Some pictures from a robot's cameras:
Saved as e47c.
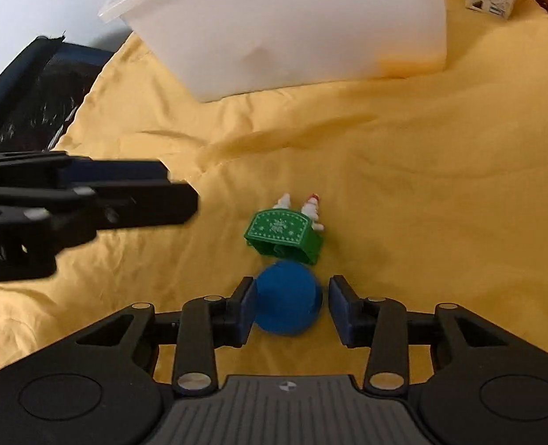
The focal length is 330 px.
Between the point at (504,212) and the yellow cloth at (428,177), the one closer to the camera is the point at (504,212).
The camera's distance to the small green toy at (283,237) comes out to 6.7 inches.
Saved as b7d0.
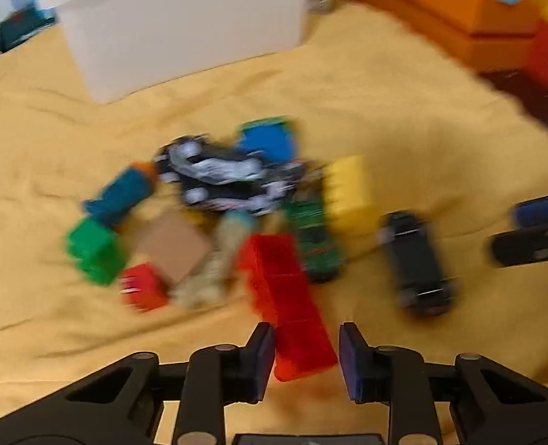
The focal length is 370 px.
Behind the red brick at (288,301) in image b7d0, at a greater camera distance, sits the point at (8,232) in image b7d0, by 3.1 inches.
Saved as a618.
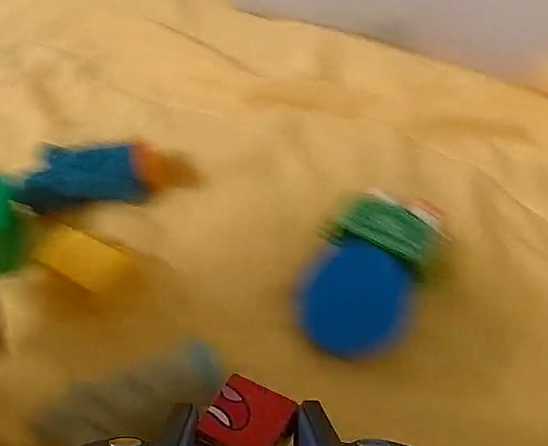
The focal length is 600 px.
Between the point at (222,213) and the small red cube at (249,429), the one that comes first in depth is the small red cube at (249,429).
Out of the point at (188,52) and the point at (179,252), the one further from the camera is the point at (188,52).
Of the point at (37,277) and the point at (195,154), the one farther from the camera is the point at (195,154).
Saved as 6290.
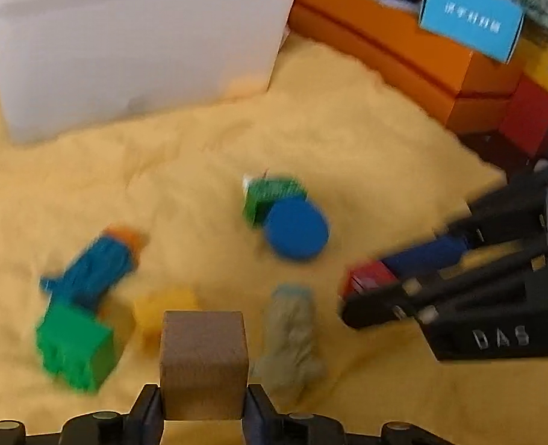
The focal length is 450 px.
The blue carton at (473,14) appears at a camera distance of 15.1 inches.
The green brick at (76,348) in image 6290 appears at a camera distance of 6.7 inches.
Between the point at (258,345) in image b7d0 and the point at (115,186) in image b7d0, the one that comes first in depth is the point at (258,345) in image b7d0.
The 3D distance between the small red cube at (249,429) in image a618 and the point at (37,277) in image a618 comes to 5.3 inches.
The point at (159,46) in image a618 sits 12.8 inches from the camera.
